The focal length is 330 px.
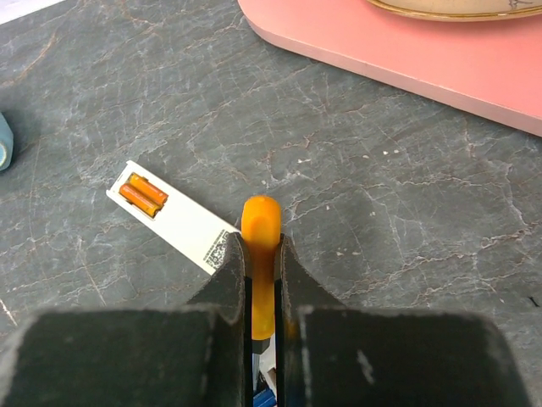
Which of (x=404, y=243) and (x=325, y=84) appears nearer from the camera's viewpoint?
(x=404, y=243)

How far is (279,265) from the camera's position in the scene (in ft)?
0.376

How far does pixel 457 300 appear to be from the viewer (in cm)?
18.8

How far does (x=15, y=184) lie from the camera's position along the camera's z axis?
0.342 meters

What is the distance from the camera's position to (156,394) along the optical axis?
0.118 ft

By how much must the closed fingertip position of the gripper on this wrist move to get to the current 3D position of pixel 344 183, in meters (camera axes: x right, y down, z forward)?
(0.054, -0.032, 0.082)

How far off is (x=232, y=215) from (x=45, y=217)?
0.196m

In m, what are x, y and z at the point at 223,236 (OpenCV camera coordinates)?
(-0.031, 0.022, 0.224)

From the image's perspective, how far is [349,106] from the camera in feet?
0.819

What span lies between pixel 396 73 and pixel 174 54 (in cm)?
22.0

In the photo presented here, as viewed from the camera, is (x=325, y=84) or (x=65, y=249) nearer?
(x=325, y=84)

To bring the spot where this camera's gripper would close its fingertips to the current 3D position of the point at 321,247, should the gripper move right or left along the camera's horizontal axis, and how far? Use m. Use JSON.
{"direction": "right", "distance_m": 0.037}

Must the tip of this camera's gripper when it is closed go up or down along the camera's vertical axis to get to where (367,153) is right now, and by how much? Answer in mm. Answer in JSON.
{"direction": "up", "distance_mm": 53}

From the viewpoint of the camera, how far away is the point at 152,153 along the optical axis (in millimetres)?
296

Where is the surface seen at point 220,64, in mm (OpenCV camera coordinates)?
(-45, -129, 305)

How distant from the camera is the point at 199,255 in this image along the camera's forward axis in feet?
0.740

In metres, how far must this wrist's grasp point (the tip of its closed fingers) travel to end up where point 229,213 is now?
0.107

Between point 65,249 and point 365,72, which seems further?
point 65,249

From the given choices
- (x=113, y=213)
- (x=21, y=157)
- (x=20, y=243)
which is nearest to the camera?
(x=113, y=213)

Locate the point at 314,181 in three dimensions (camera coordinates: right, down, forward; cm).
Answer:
(3.2, -1.6, 23.9)

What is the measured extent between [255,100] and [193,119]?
5.9 centimetres

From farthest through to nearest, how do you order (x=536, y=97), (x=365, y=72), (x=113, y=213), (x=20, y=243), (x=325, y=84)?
(x=20, y=243)
(x=113, y=213)
(x=325, y=84)
(x=365, y=72)
(x=536, y=97)

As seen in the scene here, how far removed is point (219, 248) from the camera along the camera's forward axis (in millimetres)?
222

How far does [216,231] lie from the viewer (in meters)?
0.227

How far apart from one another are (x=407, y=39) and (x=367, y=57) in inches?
1.09

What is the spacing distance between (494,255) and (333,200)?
100 mm

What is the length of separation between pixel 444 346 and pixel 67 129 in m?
0.398
